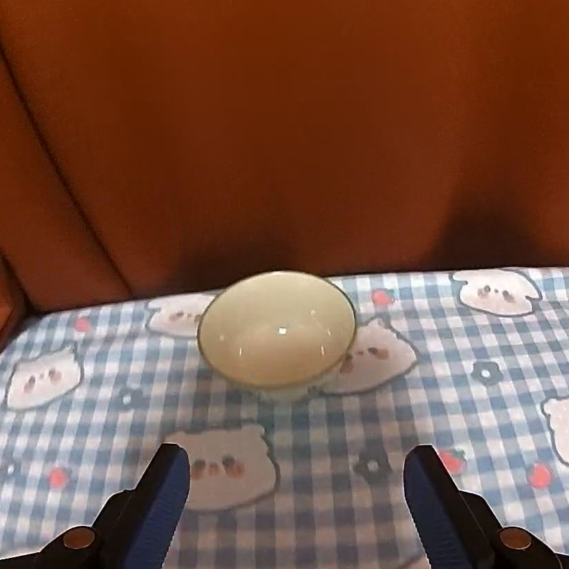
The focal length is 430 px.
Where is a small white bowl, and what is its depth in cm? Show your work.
Location: (281, 330)
Edges: (250, 389), (302, 272)
Size in the image = √((302 − 250)² + (389 − 272)²) = 128 px
Real size ≈ 11.1 cm
Depth = focal length × real size / size in the image = 430 × 11.1 / 128 = 37.3 cm
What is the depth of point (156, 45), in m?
0.257
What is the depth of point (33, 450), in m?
0.351
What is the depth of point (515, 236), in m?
0.424
